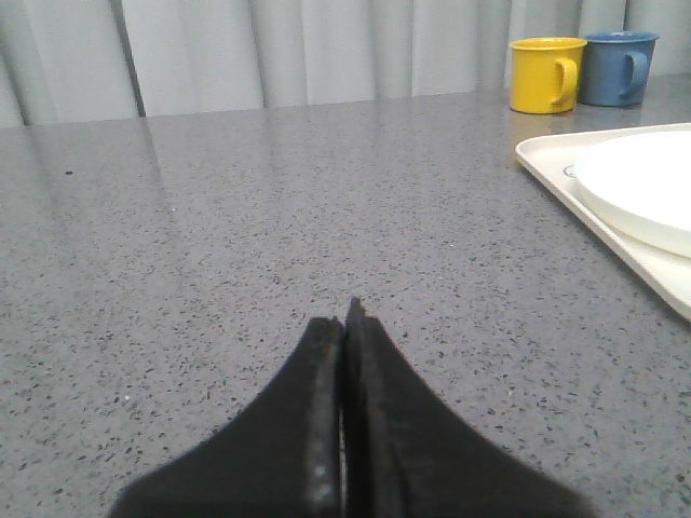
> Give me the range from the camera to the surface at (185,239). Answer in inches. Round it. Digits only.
14
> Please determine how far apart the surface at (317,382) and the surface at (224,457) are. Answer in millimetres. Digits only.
25
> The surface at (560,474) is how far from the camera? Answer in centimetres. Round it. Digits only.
17
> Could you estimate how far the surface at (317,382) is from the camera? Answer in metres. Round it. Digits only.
0.09
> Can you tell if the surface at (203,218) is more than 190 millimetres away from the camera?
Yes
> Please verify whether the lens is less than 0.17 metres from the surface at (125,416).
No
